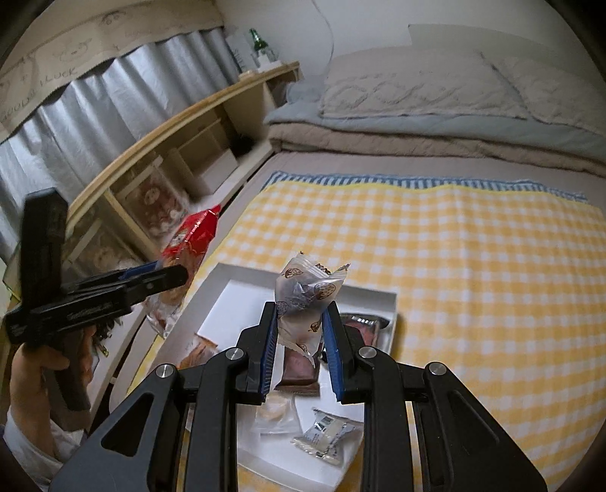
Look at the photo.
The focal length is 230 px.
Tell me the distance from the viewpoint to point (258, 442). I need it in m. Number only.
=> 0.223
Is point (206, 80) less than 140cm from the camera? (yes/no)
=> yes
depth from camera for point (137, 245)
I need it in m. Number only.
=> 0.477
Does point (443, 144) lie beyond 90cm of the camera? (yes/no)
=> no
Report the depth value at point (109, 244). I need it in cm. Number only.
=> 44.5
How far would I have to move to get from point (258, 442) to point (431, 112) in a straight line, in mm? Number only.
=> 828
